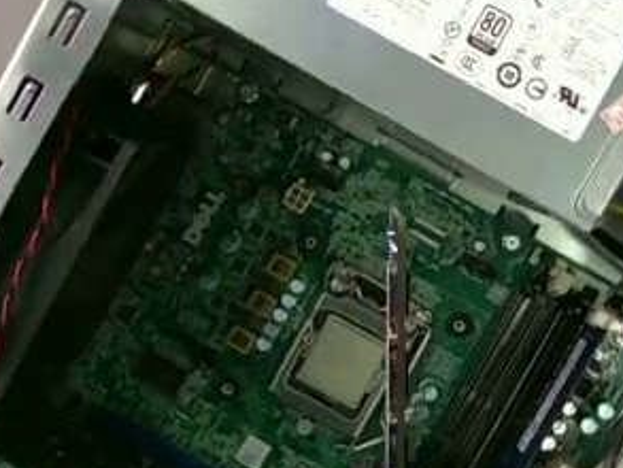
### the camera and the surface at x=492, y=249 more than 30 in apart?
no

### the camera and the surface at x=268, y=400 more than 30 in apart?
no

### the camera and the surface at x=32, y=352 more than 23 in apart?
no

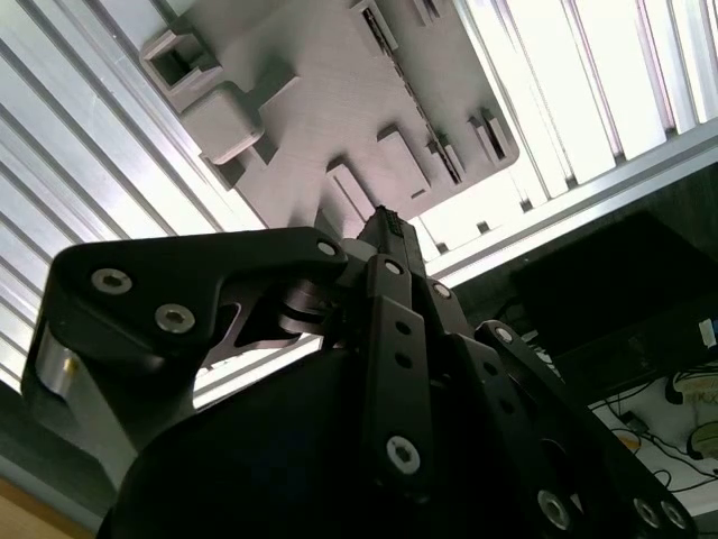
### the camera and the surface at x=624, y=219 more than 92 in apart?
no

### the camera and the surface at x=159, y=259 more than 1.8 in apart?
yes

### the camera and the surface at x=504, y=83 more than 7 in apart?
yes

